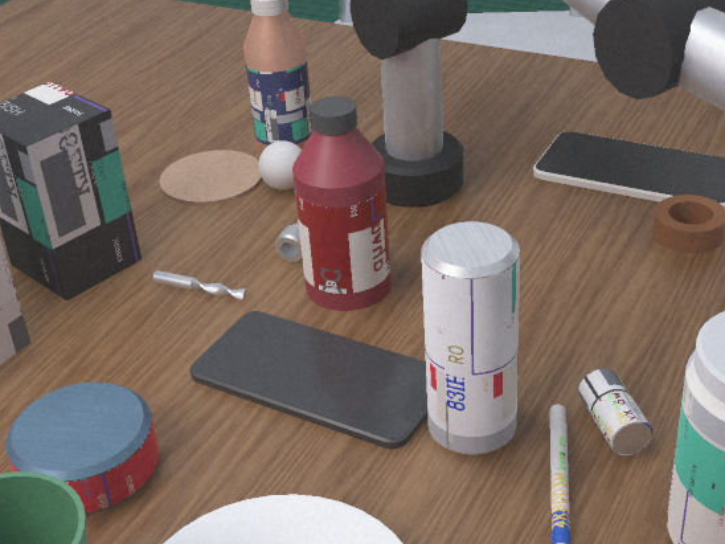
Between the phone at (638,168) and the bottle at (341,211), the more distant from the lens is the phone.
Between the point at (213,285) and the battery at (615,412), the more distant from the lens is the point at (213,285).
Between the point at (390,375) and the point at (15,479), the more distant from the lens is the point at (390,375).
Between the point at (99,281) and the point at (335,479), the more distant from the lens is the point at (99,281).
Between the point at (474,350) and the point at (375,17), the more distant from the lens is the point at (375,17).
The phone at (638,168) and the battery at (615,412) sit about 0.316 metres from each other.
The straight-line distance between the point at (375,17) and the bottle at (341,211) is 0.167 metres.
